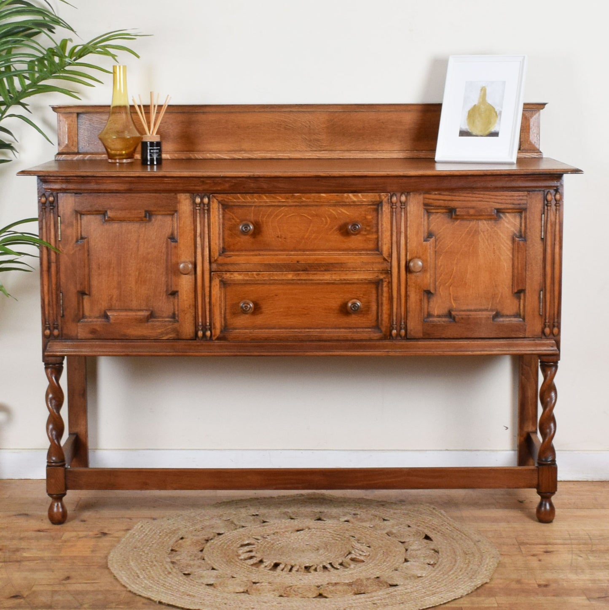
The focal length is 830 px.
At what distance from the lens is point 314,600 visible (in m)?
2.23

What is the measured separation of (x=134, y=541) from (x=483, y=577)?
106 centimetres

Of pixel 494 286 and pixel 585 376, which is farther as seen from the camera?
pixel 585 376

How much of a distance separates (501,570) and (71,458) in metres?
1.50

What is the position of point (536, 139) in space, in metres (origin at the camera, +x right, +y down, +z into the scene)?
(0.80, -0.57, 2.86)

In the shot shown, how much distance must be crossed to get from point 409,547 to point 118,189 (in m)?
1.38

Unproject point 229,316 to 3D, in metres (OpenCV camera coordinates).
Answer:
(-0.23, 0.03, 2.51)

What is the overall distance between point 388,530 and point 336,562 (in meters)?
0.26

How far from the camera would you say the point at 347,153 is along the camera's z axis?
2896 millimetres

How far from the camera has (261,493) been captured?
9.65ft

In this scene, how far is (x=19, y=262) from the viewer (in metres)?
2.72

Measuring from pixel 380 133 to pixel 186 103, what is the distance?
690mm

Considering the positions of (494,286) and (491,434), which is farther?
(491,434)

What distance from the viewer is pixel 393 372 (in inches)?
120

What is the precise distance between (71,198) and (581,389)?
1928 mm

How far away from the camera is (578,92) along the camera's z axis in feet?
9.49

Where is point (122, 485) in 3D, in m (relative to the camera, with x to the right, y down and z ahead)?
(-0.58, 0.58, 2.64)

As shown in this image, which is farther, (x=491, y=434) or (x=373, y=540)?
(x=491, y=434)

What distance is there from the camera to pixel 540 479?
2.66m

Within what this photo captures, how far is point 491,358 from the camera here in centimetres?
304

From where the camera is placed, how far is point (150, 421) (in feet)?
10.1
